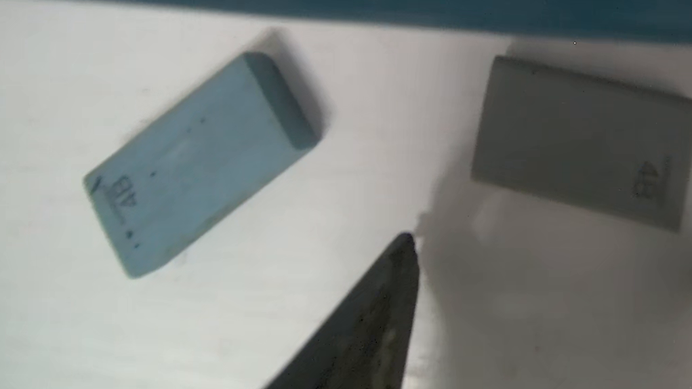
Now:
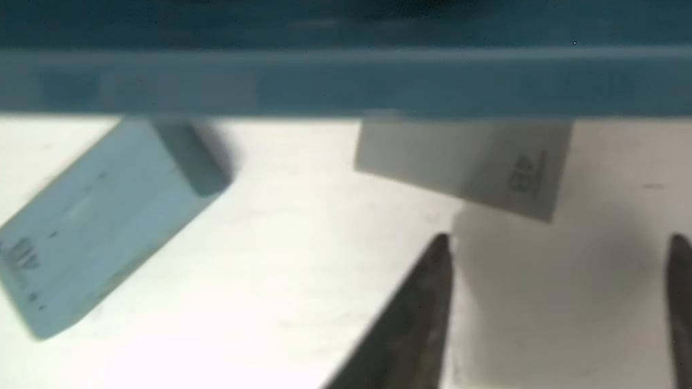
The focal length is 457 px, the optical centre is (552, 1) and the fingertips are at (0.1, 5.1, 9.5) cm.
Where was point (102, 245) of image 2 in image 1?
[199, 188]
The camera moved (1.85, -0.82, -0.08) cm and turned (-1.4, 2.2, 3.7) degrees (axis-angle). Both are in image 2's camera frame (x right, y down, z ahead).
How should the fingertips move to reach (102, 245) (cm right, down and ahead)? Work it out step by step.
In image 1: (199, 188)
Lens distortion: small
Without the rotation = (199, 188) rotated by (1.4, -2.2, -3.7) degrees = (187, 204)
Shift in x = 187 - 102 = 85 px
Pixels from centre = 187 - 552 = -365 px
Depth = (focal length × move right - pixels from centre × move ahead) / shift = (457 × 1.85 - (-365) × (-0.08)) / 85 = (845.45 - 29.2) / 85 = 816.25 / 85 = 9.6 cm
Right of the camera ≈ -9.5 cm
Down from the camera ≈ 4.8 cm
From the fingertips = (right, down, depth) - fingertips = (-9.5, 4.8, 9.6) - (0.1, 5.1, 9.5) = (-9.6, -0.3, 0.1) cm
Between the fingers? no
